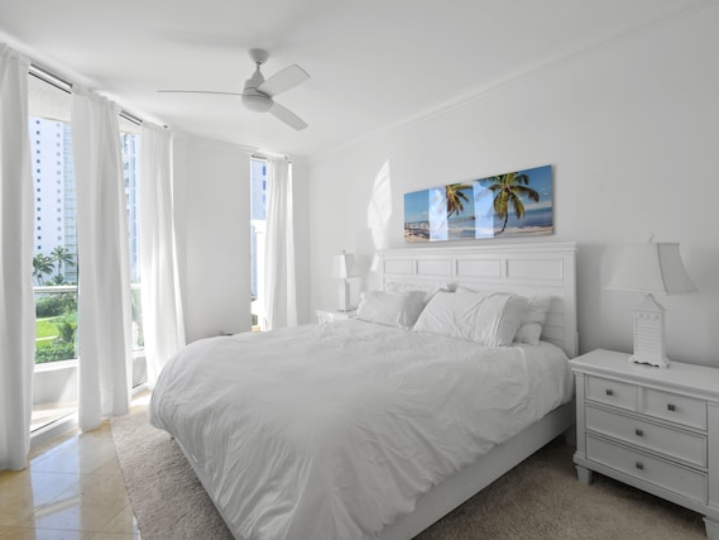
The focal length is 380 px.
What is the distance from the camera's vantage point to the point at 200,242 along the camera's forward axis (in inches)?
180

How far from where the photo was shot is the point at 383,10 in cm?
222

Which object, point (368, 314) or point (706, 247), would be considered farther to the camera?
point (368, 314)

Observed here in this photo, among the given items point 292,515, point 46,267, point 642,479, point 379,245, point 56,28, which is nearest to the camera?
point 292,515

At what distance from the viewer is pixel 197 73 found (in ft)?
9.65

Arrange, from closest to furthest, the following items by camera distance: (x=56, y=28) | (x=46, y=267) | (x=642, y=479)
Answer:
1. (x=642, y=479)
2. (x=56, y=28)
3. (x=46, y=267)

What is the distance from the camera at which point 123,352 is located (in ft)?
11.0

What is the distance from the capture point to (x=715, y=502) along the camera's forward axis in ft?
5.61

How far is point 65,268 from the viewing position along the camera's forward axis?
10.6 feet

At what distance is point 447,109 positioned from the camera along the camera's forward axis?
139 inches

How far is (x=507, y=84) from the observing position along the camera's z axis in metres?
3.05

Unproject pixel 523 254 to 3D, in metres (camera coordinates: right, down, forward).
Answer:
(1.26, -0.12, 2.90)

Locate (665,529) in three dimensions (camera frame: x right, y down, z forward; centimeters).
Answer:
(146, 124, 179)

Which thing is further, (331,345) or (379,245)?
(379,245)

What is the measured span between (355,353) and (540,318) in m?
1.36

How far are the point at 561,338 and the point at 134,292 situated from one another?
13.2ft

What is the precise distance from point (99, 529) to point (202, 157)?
3.77 metres

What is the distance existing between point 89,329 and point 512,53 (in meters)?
3.84

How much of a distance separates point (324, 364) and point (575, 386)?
1608 millimetres

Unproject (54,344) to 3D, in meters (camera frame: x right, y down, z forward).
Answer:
(-2.58, 0.63, 3.28)

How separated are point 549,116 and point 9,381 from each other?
4.13 meters

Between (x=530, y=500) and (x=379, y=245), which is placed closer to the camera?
(x=530, y=500)

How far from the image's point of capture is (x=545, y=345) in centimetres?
256
